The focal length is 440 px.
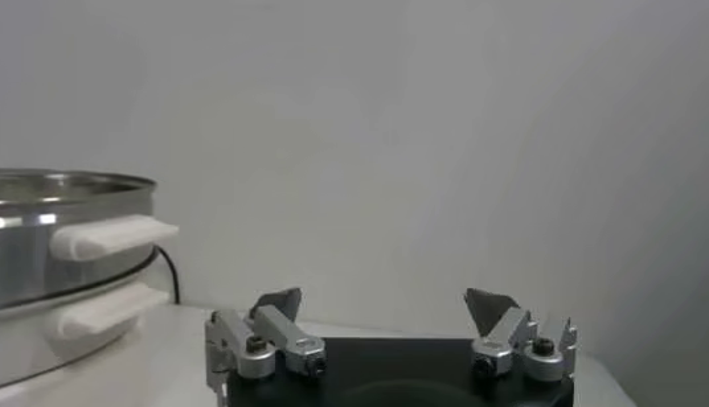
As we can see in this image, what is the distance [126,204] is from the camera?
1.241ft

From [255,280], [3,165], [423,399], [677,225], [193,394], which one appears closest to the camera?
[423,399]

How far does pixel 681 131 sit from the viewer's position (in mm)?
556

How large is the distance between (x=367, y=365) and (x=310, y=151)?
52.1 centimetres

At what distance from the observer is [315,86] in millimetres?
638

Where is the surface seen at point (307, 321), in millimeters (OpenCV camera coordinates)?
(-72, 182, 679)

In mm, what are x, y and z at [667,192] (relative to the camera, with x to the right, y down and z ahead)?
(417, -15, 570)

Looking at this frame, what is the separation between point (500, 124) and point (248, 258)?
0.427 meters

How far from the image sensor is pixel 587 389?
0.513 m

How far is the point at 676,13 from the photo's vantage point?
53.8 centimetres

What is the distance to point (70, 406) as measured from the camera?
1.142 ft

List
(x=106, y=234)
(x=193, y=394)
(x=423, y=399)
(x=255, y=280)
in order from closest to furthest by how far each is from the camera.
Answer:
(x=423, y=399), (x=106, y=234), (x=193, y=394), (x=255, y=280)

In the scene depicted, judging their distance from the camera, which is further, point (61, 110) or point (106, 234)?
point (61, 110)

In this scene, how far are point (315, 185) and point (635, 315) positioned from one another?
488 mm

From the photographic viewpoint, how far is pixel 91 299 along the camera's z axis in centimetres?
34.9

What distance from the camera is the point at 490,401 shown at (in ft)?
0.441

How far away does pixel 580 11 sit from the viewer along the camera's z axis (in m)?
0.557

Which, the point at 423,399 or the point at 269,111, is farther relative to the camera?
the point at 269,111

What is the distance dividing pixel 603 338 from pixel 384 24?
0.540 m

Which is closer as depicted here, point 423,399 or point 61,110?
point 423,399

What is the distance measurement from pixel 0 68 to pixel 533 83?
0.868 m

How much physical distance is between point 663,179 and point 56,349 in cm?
69.1

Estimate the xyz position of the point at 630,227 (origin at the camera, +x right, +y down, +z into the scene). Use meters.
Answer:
(0.375, 0.033, 0.584)
